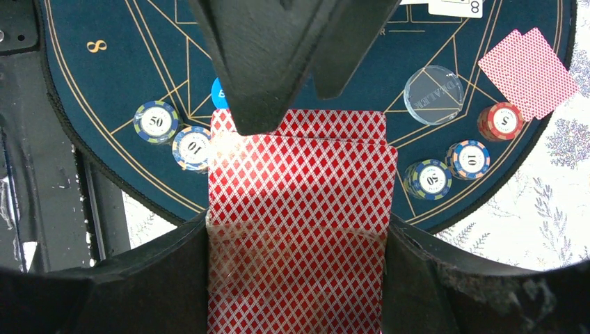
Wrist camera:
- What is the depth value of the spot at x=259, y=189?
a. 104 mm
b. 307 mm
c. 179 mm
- a.
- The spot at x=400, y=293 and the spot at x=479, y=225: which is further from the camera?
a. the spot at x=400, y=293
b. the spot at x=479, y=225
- b.
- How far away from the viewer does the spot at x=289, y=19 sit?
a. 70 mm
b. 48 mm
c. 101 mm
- a.
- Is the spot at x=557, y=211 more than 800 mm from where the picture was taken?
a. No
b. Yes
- a.
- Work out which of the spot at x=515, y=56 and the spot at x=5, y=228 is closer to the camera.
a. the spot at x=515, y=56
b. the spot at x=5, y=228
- b.
